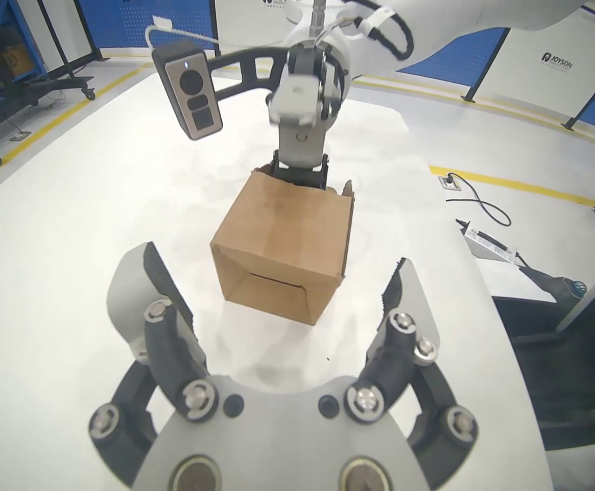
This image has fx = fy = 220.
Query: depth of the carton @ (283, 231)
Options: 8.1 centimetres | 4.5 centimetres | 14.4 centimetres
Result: 14.4 centimetres
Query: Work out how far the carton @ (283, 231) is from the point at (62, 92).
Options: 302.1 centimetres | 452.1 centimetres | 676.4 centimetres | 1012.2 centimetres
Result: 302.1 centimetres
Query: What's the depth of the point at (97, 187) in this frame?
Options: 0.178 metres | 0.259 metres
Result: 0.259 metres
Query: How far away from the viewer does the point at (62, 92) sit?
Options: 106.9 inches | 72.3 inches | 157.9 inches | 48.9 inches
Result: 72.3 inches
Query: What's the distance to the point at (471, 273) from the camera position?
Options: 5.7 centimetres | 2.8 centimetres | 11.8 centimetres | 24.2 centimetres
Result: 24.2 centimetres
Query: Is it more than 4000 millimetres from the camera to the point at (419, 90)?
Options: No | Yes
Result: No
